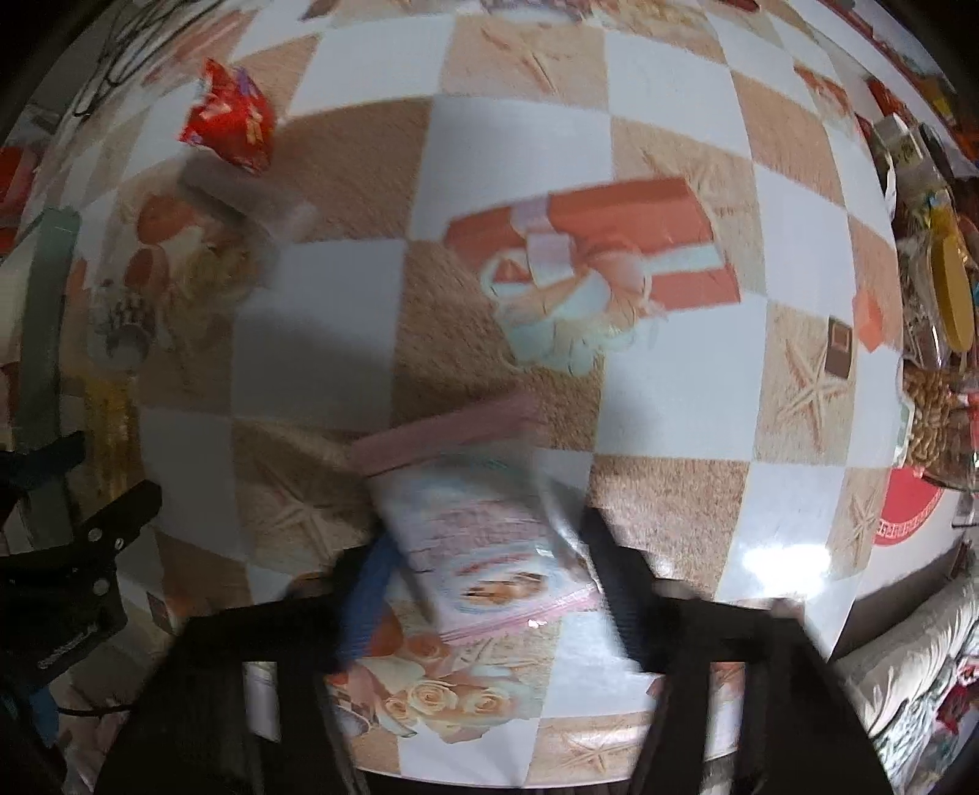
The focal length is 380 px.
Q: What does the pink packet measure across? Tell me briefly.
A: The breadth of the pink packet is about 4.6 cm.
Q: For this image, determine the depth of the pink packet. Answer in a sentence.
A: The picture puts the pink packet at a depth of 10.8 cm.
